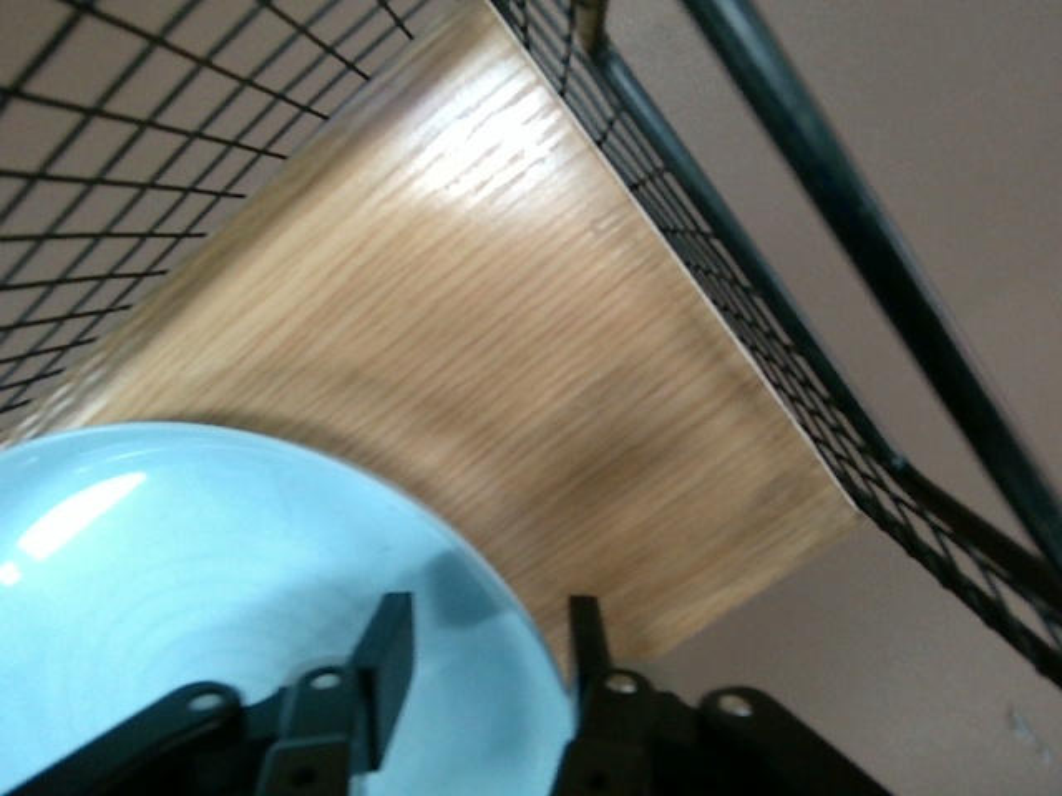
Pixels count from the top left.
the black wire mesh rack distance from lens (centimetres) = 29.2
